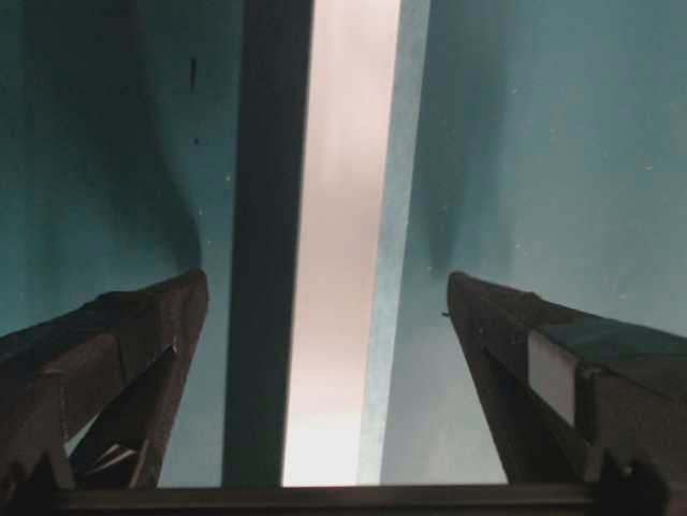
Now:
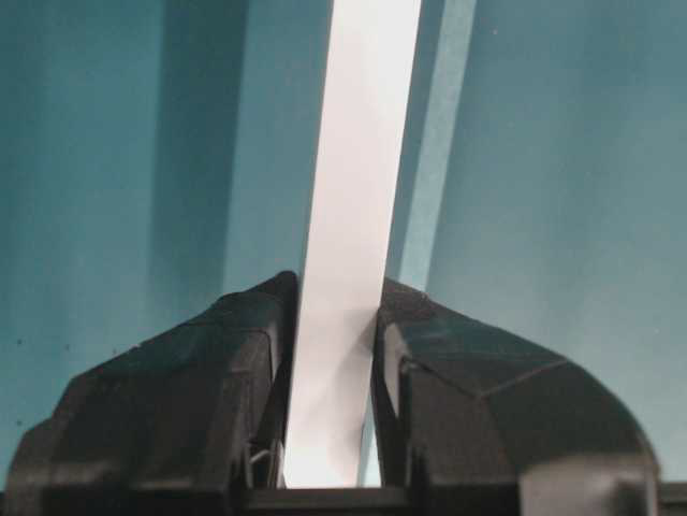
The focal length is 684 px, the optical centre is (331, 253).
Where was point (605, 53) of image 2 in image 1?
out of view
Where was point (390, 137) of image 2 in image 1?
moved
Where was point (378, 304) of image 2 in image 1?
moved
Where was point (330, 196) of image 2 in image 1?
moved
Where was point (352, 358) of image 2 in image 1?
moved
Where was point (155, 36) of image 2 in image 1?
out of view
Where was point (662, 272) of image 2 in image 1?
out of view
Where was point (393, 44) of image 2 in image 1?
moved
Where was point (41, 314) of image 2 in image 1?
out of view
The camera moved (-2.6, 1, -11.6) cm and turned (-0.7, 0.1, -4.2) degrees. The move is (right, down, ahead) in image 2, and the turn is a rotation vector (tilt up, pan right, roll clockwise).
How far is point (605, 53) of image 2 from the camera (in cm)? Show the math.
In image 1: out of view, so can't triangulate
Estimated depth ~ 27.2 cm
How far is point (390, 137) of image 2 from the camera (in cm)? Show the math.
In image 1: it moved, so can't triangulate
Estimated depth ~ 11.8 cm
